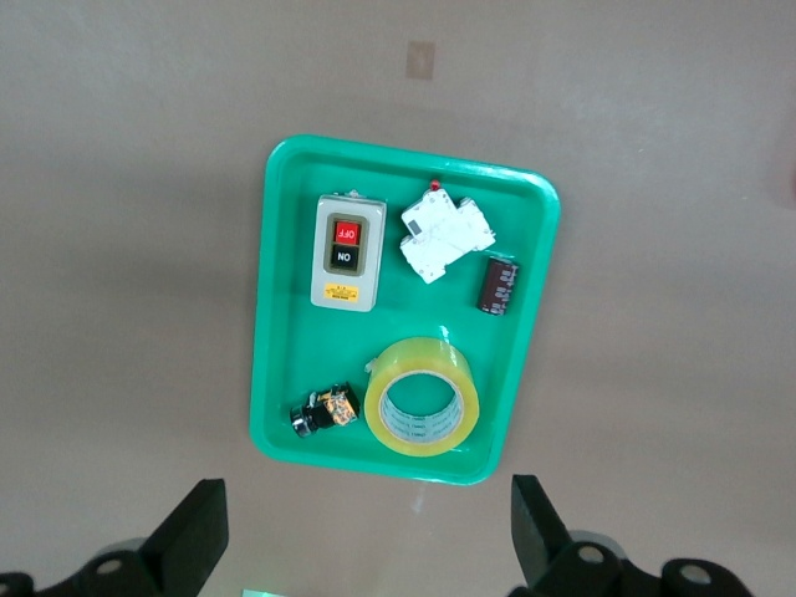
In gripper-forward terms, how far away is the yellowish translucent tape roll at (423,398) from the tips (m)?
Roughly 0.351 m.
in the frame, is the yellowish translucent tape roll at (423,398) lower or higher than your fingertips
In the frame, the yellowish translucent tape roll at (423,398) appears higher than the fingertips.
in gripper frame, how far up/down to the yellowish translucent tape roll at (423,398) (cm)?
Shift 7.1 cm down.
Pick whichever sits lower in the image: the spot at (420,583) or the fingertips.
In the image, the spot at (420,583) appears lower than the fingertips.
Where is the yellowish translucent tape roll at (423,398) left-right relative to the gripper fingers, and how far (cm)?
Best guess: 3.3 cm to the right.
